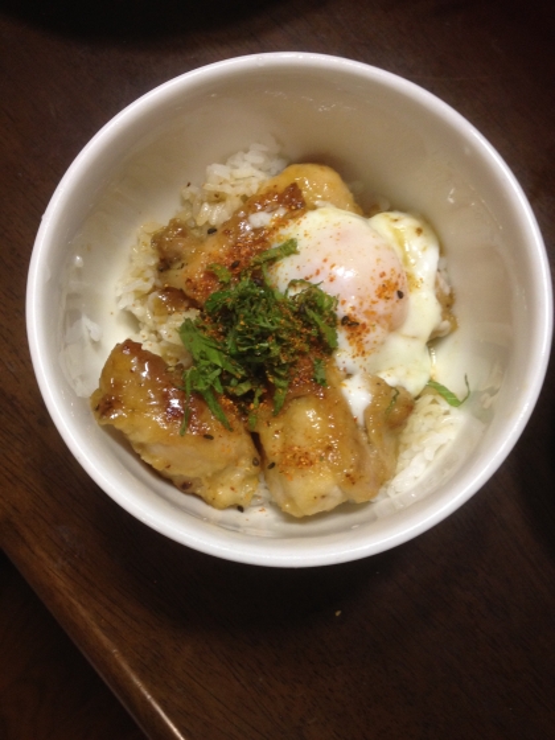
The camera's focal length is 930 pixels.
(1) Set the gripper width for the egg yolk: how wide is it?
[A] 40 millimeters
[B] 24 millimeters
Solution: A
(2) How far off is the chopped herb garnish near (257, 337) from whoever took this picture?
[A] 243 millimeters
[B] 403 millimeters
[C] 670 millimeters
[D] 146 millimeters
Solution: A
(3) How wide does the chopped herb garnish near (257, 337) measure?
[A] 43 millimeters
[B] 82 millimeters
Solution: A
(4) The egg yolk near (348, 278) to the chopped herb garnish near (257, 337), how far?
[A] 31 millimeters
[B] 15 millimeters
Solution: A
